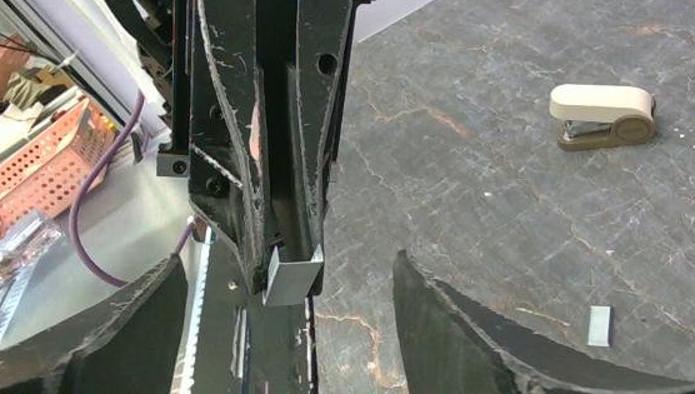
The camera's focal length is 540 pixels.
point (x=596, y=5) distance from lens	0.534 metres
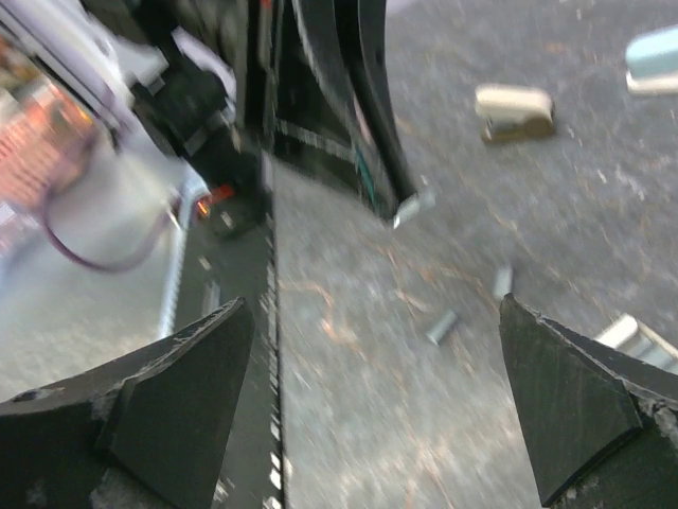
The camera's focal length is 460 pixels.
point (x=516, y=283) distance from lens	0.315 metres
